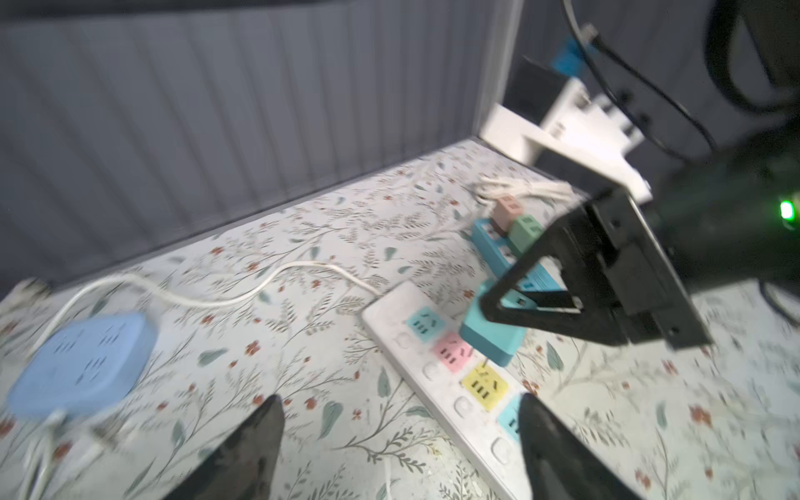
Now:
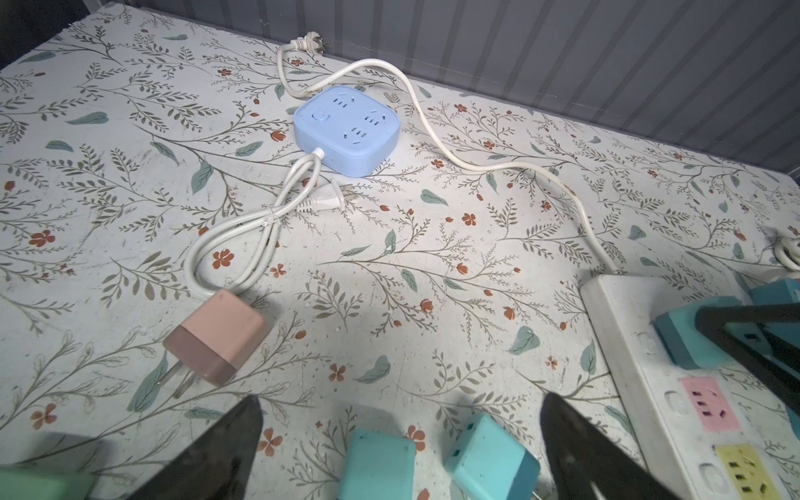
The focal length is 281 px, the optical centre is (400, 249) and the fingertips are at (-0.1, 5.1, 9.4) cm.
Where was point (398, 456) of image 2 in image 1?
out of view
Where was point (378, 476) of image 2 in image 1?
out of view
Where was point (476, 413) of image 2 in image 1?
out of view
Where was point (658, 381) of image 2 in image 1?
[417, 364]
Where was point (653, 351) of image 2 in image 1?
[409, 343]
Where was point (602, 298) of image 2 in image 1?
[371, 329]
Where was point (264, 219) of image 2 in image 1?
out of view
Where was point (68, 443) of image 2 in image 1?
out of view
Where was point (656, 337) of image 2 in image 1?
[409, 330]
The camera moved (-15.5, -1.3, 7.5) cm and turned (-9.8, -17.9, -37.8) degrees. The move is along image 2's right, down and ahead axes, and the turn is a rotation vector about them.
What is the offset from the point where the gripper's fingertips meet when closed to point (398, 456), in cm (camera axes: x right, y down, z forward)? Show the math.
Match in image 1: out of view, so can't triangulate
Depth by eye ≈ 16.7 cm
Right of the camera ≈ -0.1 cm
Down from the camera ≈ 11.5 cm
From the fingertips = (right, down, depth) − fingertips = (-0.1, 11.5, 16.7) − (-0.1, 5.1, 9.4) = (0.0, 6.4, 7.3) cm
If I closed now, would that point be between the fingertips? no
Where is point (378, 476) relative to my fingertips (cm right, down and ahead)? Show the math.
Match in image 1: out of view, so can't triangulate
Depth by eye ≈ 16.0 cm
Right of the camera ≈ -1.3 cm
Down from the camera ≈ 12.1 cm
From the fingertips = (right, down, depth) − fingertips = (-1.3, 12.1, 16.0) − (-0.1, 5.1, 9.4) = (-1.2, 7.0, 6.6) cm
If I closed now, would that point be between the fingertips? no
